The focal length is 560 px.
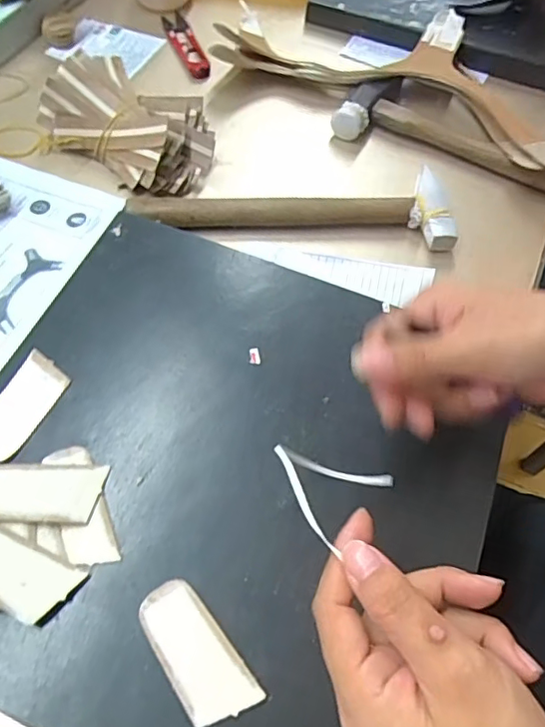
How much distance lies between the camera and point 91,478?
31.2cm

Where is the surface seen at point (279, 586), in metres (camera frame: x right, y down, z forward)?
(0.004, 0.117, 0.291)

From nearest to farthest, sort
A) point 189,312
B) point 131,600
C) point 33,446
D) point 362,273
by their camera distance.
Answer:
point 131,600
point 33,446
point 189,312
point 362,273

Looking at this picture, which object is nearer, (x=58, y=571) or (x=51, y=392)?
(x=58, y=571)

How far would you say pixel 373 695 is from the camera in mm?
200

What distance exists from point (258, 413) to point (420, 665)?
17.3 centimetres

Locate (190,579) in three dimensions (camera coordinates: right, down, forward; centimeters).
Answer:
(-4.3, 11.3, 29.1)

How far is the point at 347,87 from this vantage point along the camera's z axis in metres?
0.52

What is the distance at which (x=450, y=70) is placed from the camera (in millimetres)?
510

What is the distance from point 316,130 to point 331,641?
45.3 cm

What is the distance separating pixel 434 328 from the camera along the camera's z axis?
27.3 centimetres

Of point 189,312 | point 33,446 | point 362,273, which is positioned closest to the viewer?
point 33,446

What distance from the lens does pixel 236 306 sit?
1.227 ft

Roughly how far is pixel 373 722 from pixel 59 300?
1.007 feet

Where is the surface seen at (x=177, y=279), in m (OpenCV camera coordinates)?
(-0.066, -0.058, 0.383)

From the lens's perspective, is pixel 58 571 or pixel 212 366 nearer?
pixel 58 571

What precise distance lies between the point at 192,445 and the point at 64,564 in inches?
3.59

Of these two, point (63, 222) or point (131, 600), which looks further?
point (63, 222)

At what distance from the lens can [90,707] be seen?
261mm

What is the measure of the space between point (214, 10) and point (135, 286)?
370mm

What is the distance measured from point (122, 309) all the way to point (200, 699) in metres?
0.23

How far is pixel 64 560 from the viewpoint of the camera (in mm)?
289

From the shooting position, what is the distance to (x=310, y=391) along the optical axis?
0.35 m
